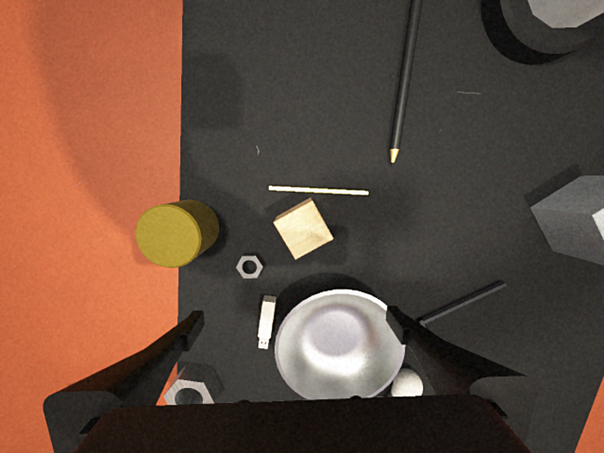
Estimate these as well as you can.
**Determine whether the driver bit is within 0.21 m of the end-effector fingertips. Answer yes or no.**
yes

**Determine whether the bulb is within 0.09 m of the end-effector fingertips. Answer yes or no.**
no

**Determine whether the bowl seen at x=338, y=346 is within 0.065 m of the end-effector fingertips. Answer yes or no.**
no

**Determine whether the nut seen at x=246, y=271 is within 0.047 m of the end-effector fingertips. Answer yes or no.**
no

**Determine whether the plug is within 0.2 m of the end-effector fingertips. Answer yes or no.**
yes

